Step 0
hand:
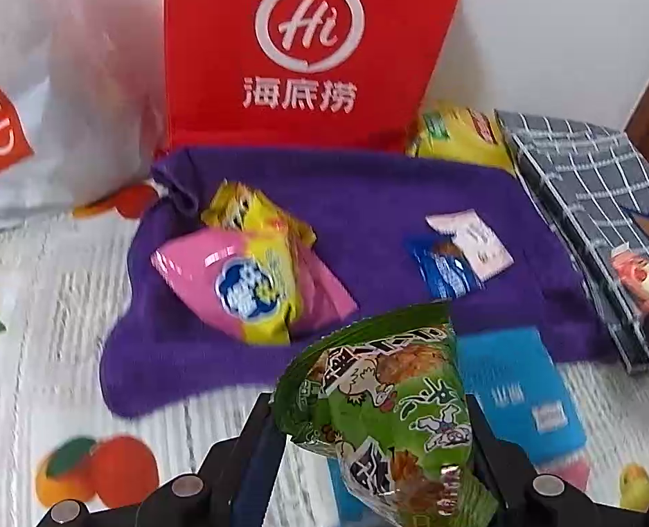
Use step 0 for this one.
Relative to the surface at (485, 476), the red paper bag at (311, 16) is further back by 8.4 inches.
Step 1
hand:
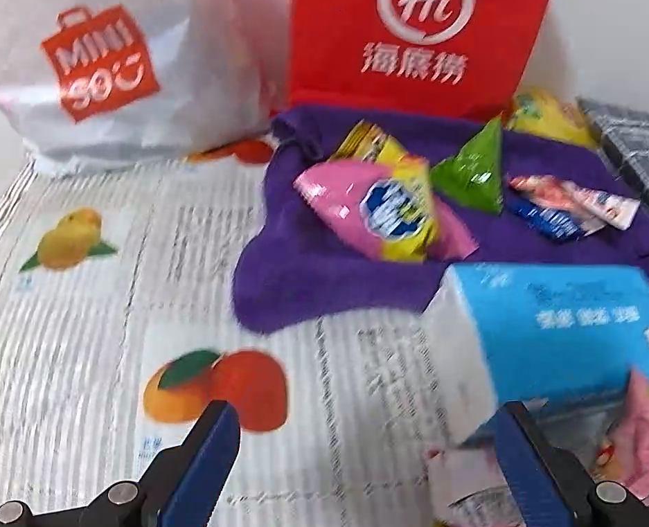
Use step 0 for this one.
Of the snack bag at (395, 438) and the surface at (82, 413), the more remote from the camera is the surface at (82, 413).
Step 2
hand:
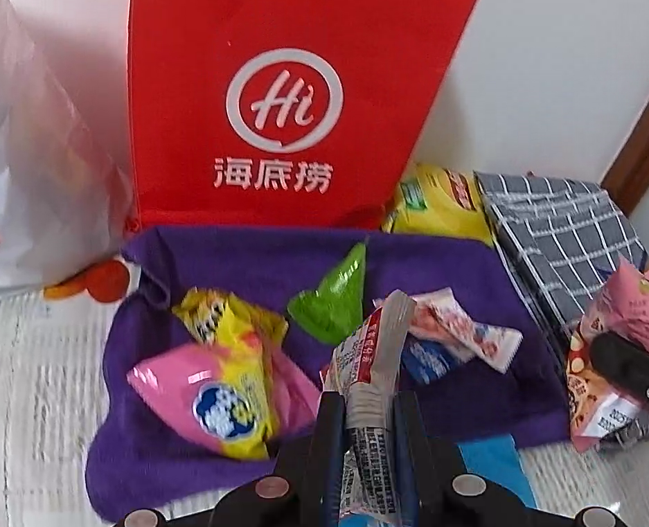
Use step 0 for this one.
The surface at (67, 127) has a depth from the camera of 10.6 inches.
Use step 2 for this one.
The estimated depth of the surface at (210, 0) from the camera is 8.7 inches.
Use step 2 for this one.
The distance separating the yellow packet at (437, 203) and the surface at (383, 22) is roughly 8.8 inches.
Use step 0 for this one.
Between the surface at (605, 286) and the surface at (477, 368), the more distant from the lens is the surface at (605, 286).
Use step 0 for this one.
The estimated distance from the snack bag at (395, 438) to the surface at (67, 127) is 12.4 inches.
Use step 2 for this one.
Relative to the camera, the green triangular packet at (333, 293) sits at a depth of 12.5 inches.
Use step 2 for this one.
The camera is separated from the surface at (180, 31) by 9.1 inches.
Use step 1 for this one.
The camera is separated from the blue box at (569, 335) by 7.5 inches.
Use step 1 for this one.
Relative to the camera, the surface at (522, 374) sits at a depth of 6.9 inches.
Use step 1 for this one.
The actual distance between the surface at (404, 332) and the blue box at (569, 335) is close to 4.0 inches.
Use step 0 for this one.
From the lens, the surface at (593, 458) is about 9.5 inches away.
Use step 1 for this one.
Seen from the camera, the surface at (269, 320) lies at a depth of 9.8 inches.
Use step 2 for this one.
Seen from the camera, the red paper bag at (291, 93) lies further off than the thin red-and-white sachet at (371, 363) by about 6.6 inches.
